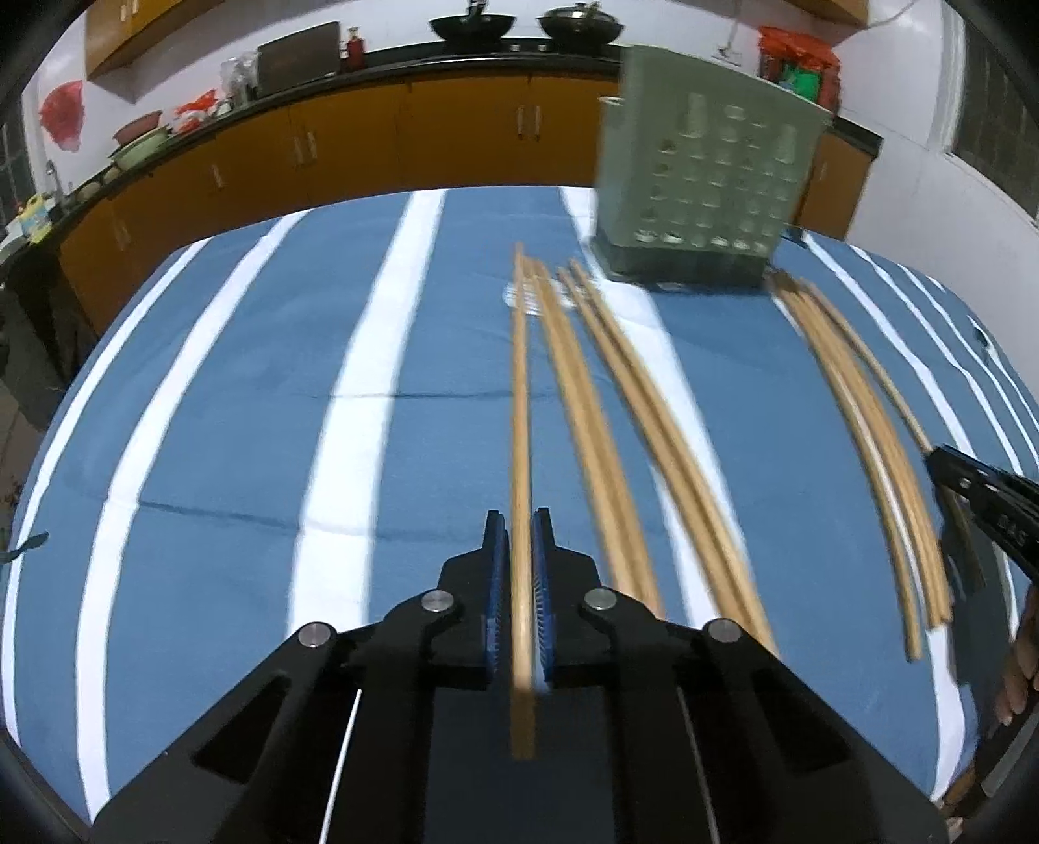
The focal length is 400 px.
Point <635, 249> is 0.8 inches above the tabletop.
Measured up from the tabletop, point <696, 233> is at 1.4 inches.
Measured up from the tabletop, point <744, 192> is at 2.7 inches.
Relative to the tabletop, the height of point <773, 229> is 1.8 inches.
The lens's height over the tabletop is 5.1 inches.
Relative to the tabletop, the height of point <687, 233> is 1.4 inches.
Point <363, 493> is 0.0 inches above the tabletop.
